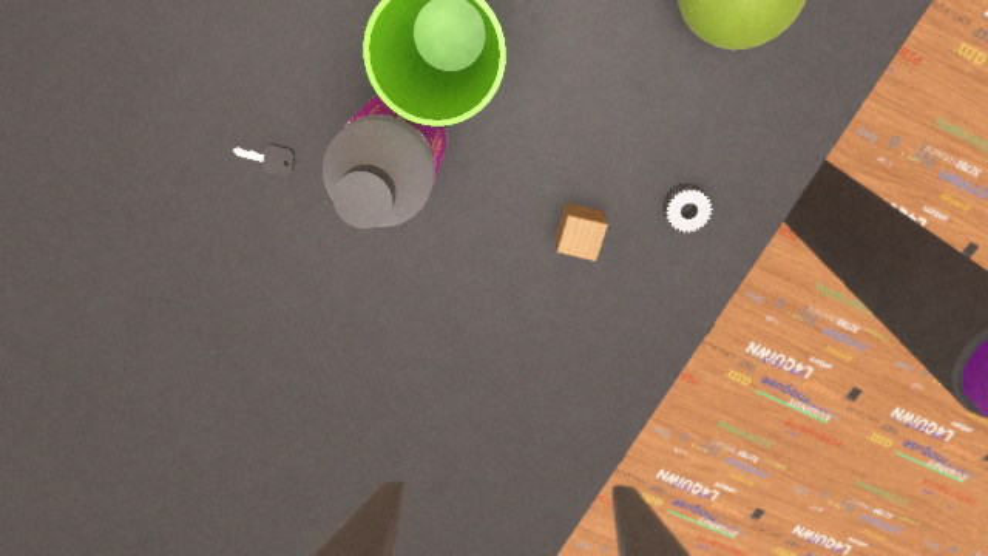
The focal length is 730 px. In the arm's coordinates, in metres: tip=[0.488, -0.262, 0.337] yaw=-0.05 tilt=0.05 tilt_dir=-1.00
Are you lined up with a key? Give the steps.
Key: pixel (272, 158)
Going straight down, the gripper lands at: (512, 110)
Offset right in the image ~ -0.166 m
Offset up in the image ~ -0.029 m
Image right, in the arm's axes = (cos(yaw), sin(yaw)) = (cos(-0.05), sin(-0.05)) = (0.999, -0.050)
Image up, in the arm's axes = (-sin(yaw), cos(yaw)) = (0.050, 0.999)
Move = offset right * image right + offset up * image up = -0.166 * (0.999, -0.050) + (-0.029) * (0.050, 0.999) = (-0.167, -0.021) m
New position = tip + move = (0.488, -0.262) + (-0.167, -0.021) = (0.321, -0.283) m
Length of the move = sqrt((-0.167)**2 + (-0.021)**2) = 0.168 m
Lined up (within 0.02 m)? 0.168 >= 0.02, so no
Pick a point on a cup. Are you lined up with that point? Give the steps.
Cup: pixel (434, 57)
Going straight down, the gripper lands at: (512, 110)
Offset right in the image ~ -0.050 m
Offset up in the image ~ 0.036 m
Image right, in the arm's axes = (cos(yaw), sin(yaw)) = (cos(-0.05), sin(-0.05)) = (0.999, -0.050)
Image up, in the arm's axes = (-sin(yaw), cos(yaw)) = (0.050, 0.999)
Move = offset right * image right + offset up * image up = -0.050 * (0.999, -0.050) + 0.036 * (0.050, 0.999) = (-0.048, 0.038) m
New position = tip + move = (0.488, -0.262) + (-0.048, 0.038) = (0.440, -0.224) m
Length of the move = sqrt((-0.048)**2 + 0.038**2) = 0.061 m
Lined up (within 0.02 m)? 0.061 >= 0.02, so no
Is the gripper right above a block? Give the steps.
Block: pixel (581, 232)
Going straight down, the gripper lands at: (512, 110)
Offset right in the image ~ 0.045 m
Offset up in the image ~ -0.077 m
Image right, in the arm's axes = (cos(yaw), sin(yaw)) = (cos(-0.05), sin(-0.05)) = (0.999, -0.050)
Image up, in the arm's axes = (-sin(yaw), cos(yaw)) = (0.050, 0.999)
Move = offset right * image right + offset up * image up = 0.045 * (0.999, -0.050) + (-0.077) * (0.050, 0.999) = (0.041, -0.079) m
New position = tip + move = (0.488, -0.262) + (0.041, -0.079) = (0.529, -0.341) m
Length of the move = sqrt(0.041**2 + (-0.079)**2) = 0.089 m
Lined up (within 0.02 m)? 0.089 >= 0.02, so no
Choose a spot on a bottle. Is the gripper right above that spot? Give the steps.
Bottle: pixel (382, 166)
Going straight down, the gripper lands at: (512, 110)
Offset right in the image ~ -0.067 m
Offset up in the image ~ -0.001 m
Image right, in the arm's axes = (cos(yaw), sin(yaw)) = (cos(-0.05), sin(-0.05)) = (0.999, -0.050)
Image up, in the arm's axes = (-sin(yaw), cos(yaw)) = (0.050, 0.999)
Move = offset right * image right + offset up * image up = -0.067 * (0.999, -0.050) + (-0.001) * (0.050, 0.999) = (-0.067, 0.002) m
New position = tip + move = (0.488, -0.262) + (-0.067, 0.002) = (0.421, -0.260) m
Length of the move = sqrt((-0.067)**2 + 0.002**2) = 0.067 m
Lined up (within 0.02 m)? 0.067 >= 0.02, so no
